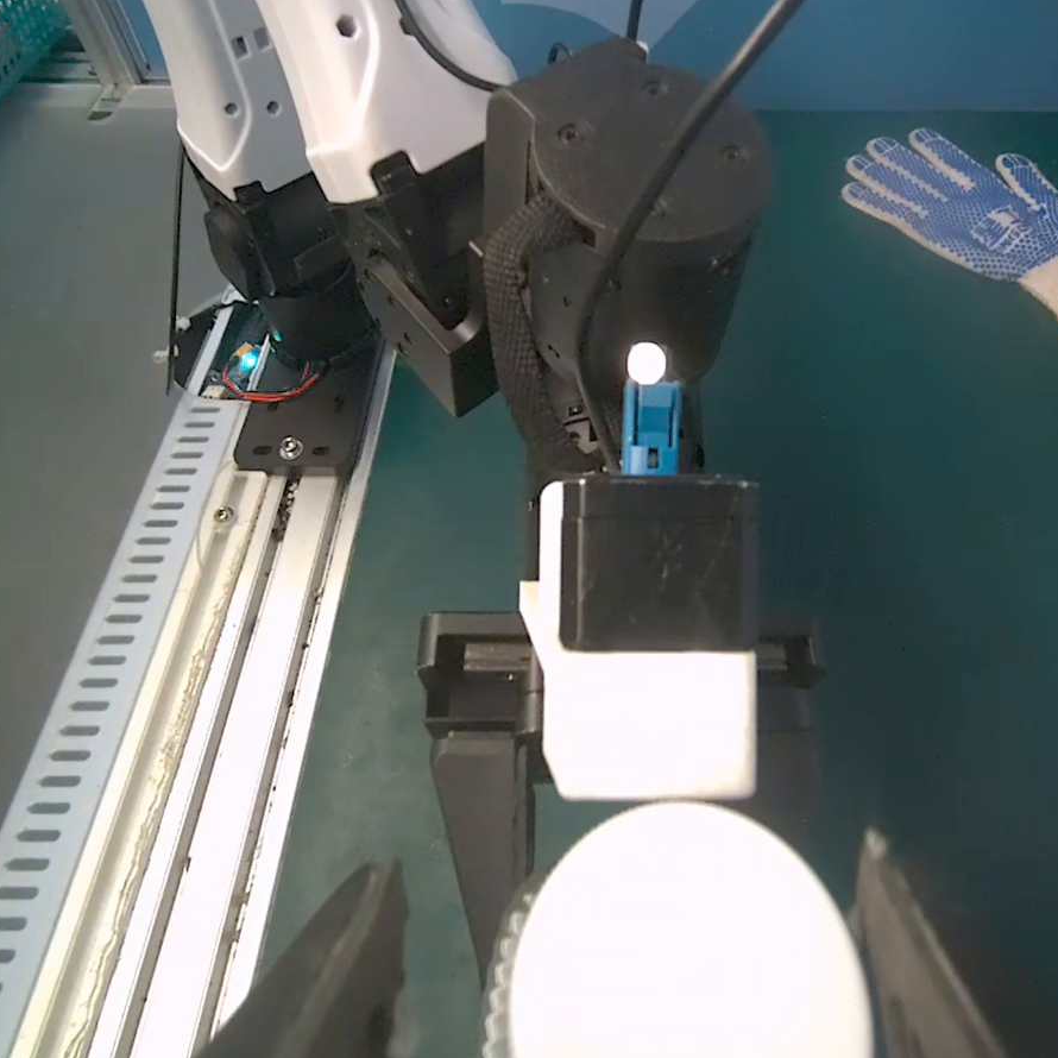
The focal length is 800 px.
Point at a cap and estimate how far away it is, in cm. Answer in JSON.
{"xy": [688, 1012], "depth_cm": 7.9}
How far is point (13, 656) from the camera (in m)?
0.417
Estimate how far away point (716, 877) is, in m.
0.087
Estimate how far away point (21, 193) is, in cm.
64.0
